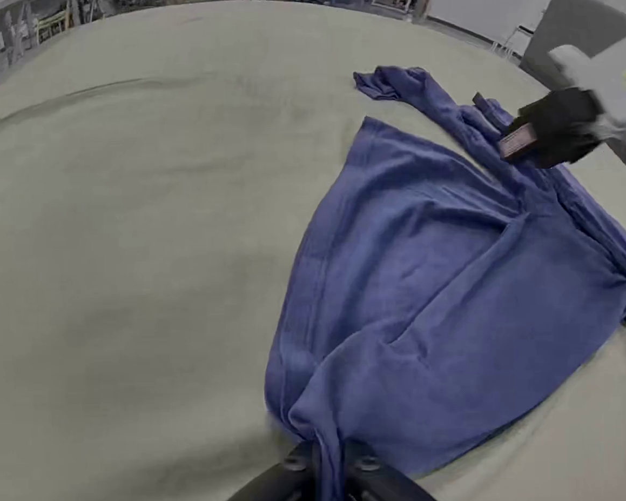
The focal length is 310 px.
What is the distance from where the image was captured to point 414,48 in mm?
624

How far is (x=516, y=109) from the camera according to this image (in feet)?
1.653

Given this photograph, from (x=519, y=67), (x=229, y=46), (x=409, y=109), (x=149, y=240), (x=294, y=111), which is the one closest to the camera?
(x=149, y=240)

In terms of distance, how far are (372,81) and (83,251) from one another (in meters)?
0.389

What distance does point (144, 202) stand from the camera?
0.204 meters

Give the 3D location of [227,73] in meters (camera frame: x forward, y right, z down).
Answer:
(0.360, -0.112, -0.237)

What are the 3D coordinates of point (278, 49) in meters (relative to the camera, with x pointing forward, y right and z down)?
(0.450, -0.059, -0.338)

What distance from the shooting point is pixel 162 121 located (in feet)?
0.896

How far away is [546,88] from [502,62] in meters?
0.215

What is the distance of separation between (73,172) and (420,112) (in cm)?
39.8

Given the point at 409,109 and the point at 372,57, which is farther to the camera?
the point at 372,57

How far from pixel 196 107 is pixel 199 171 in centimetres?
11.4

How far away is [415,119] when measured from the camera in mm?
355

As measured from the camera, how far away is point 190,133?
26.2cm

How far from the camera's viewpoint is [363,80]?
38.5 cm

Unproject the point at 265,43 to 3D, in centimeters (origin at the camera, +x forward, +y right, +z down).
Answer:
(46.9, -8.5, -36.8)

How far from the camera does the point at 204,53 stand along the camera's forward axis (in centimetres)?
41.4

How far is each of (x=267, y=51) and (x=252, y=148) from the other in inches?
11.90

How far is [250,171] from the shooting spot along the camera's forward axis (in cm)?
23.9

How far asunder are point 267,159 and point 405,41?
2.245 feet

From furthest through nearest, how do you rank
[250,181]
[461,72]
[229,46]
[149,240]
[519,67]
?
1. [519,67]
2. [461,72]
3. [229,46]
4. [250,181]
5. [149,240]

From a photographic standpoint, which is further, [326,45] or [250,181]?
[326,45]

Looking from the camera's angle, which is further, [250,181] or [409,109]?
[409,109]
